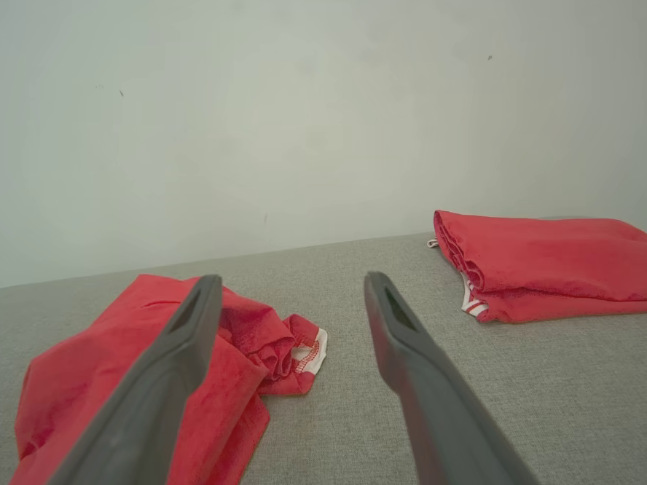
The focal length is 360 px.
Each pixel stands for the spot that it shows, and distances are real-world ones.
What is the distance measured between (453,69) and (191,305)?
58.4cm

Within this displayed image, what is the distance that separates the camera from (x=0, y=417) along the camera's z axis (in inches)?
10.05

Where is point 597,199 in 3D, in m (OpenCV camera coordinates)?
(0.463, -0.073, 0.619)

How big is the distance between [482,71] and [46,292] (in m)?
0.710

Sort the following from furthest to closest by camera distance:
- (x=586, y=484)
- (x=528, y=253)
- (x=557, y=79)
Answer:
(x=557, y=79)
(x=528, y=253)
(x=586, y=484)

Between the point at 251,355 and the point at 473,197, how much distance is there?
509mm

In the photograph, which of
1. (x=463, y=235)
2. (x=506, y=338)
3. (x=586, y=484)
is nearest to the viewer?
(x=586, y=484)

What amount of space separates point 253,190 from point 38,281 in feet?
1.689

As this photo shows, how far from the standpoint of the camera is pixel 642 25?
52.6 centimetres

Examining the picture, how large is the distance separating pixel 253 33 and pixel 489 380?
55.0 cm

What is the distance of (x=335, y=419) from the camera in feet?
0.741

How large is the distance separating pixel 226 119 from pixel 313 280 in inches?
13.57

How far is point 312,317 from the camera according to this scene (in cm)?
32.3

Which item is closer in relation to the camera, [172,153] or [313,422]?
[313,422]

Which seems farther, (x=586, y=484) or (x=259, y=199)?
(x=259, y=199)

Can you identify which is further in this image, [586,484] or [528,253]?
[528,253]

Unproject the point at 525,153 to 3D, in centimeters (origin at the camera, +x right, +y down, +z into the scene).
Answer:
(32.5, -14.3, 59.6)

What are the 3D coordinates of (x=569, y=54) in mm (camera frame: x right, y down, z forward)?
(358, -274, 544)

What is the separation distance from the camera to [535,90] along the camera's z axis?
563 millimetres

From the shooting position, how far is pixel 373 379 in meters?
0.250

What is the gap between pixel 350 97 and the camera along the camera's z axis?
57.2cm

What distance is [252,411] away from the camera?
0.222 m

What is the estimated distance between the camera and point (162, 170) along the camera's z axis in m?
0.616
